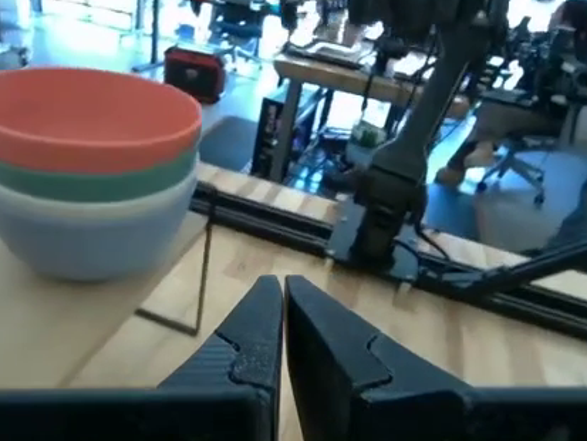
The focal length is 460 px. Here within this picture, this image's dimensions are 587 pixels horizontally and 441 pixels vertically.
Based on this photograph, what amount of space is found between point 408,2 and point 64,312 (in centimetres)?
31.1

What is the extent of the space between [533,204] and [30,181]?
12.401 feet

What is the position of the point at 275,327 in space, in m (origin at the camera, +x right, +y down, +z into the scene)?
(-0.003, 0.018, 0.077)

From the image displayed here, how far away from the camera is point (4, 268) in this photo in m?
0.314

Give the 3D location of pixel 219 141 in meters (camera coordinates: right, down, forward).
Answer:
(-0.524, -0.551, 3.179)

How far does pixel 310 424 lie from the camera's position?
0.276 ft

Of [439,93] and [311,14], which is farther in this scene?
[439,93]

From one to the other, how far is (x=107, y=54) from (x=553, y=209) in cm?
383.2

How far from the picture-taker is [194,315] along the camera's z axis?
1.768 feet

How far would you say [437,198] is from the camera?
3288 mm

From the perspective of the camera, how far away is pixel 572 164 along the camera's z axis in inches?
178.22

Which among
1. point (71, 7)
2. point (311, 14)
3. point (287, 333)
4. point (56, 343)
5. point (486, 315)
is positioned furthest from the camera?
point (71, 7)

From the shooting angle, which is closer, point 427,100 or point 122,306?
point 122,306

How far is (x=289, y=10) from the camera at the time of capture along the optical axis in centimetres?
35.6

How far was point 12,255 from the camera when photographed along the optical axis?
32.8cm

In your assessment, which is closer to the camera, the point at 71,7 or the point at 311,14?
the point at 311,14

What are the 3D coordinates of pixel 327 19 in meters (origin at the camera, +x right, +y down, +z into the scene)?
(0.026, -0.158, 0.365)

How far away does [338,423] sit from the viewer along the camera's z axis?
0.068 m

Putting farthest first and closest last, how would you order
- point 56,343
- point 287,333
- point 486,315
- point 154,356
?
point 486,315
point 154,356
point 56,343
point 287,333

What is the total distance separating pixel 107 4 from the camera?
168.40 inches

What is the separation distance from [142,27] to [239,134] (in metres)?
1.933

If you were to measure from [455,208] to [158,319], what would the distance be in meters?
2.948

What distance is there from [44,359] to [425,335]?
1.518 ft
